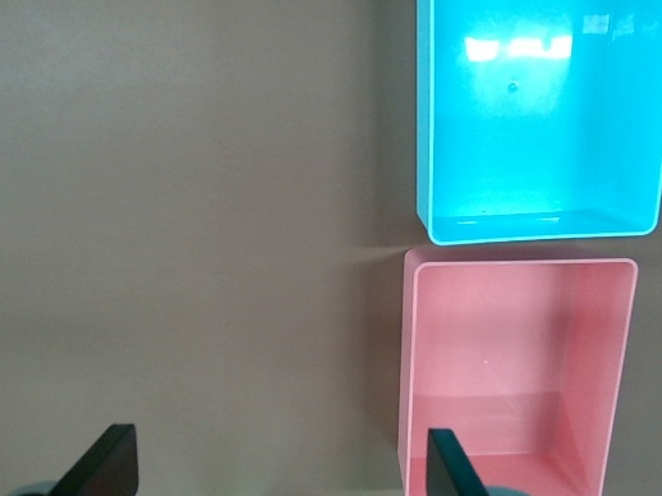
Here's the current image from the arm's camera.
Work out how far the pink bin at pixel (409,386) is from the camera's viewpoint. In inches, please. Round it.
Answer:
22 inches
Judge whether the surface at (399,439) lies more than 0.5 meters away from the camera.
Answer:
yes
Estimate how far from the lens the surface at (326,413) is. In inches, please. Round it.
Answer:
26 inches
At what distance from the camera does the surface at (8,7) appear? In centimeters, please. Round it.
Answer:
53 centimeters
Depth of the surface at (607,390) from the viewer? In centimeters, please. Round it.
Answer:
59 centimeters
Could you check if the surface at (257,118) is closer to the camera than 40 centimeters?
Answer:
no
